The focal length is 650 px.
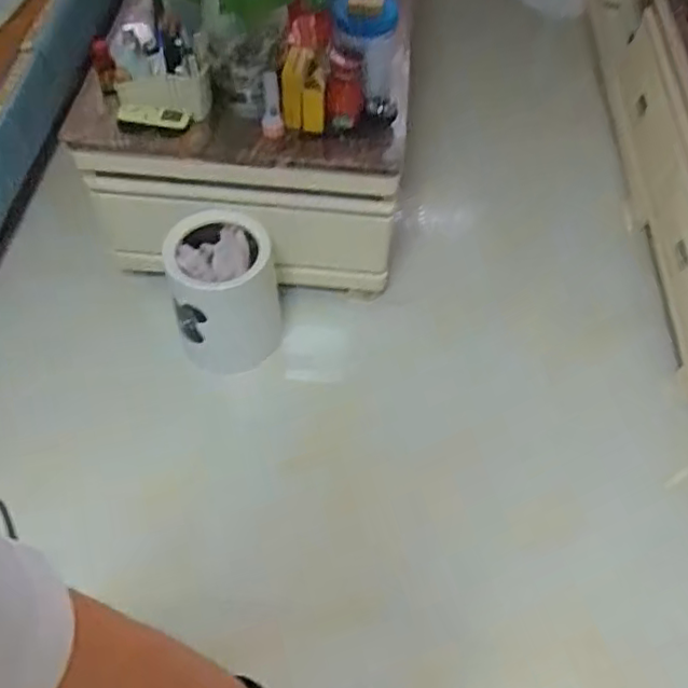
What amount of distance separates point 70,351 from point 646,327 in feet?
4.595

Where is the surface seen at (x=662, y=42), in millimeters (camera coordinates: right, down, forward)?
(859, -813, 1757)

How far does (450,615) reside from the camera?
1628 mm

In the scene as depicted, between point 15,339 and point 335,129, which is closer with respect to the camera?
point 335,129

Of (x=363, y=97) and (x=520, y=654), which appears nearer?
(x=363, y=97)

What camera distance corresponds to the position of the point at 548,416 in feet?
5.069

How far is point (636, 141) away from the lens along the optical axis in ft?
5.989

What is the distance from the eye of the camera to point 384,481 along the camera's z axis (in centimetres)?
161.8

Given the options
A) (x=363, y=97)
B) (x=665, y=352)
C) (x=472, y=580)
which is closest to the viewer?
(x=363, y=97)

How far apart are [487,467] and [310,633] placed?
611 millimetres

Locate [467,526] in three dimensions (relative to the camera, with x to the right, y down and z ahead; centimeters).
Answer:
(30.9, 45.8, 163.2)

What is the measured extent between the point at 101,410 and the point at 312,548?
0.643 m

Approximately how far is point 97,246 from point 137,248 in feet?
0.311

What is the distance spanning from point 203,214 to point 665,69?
50.97 inches

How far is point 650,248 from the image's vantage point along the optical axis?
65.61 inches

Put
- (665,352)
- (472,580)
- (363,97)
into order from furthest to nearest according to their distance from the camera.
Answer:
(472,580), (665,352), (363,97)

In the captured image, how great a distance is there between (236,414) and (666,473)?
102.3 centimetres

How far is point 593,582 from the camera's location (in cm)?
157.2

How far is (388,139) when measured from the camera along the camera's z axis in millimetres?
1307

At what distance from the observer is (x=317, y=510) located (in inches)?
64.15

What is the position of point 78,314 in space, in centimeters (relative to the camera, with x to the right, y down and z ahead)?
(-65.4, -7.3, 160.3)

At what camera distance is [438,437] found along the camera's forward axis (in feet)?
5.079

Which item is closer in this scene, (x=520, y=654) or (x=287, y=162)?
(x=287, y=162)
